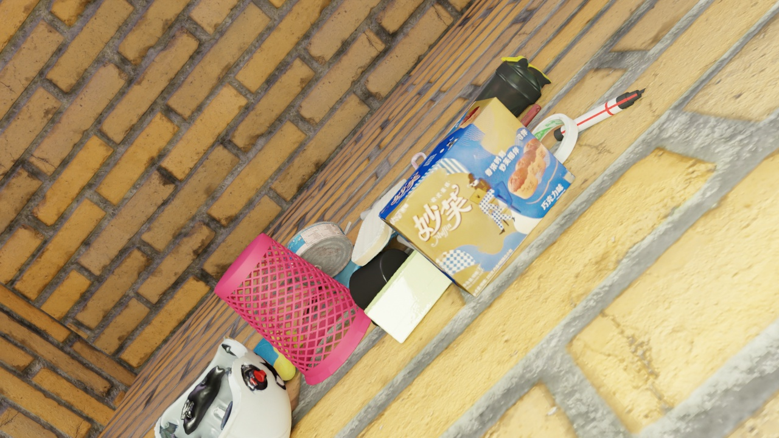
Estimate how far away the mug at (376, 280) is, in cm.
88.7
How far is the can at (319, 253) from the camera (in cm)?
107.0
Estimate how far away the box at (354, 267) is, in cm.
116.4
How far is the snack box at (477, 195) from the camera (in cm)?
72.1
